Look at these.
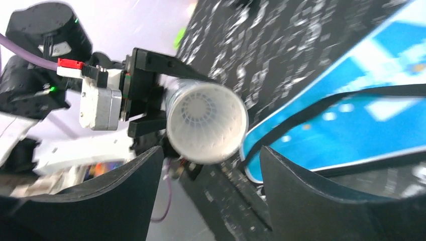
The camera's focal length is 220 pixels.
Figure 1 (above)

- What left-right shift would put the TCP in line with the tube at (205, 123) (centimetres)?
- left 0.5 centimetres
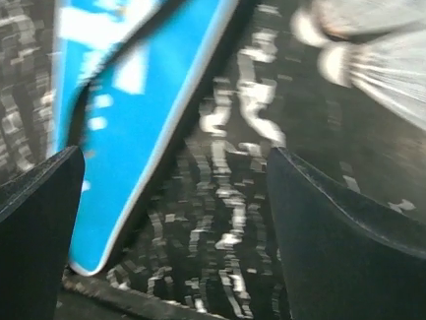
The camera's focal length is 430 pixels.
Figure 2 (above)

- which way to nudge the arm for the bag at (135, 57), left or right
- left
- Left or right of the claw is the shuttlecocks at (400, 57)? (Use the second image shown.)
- right
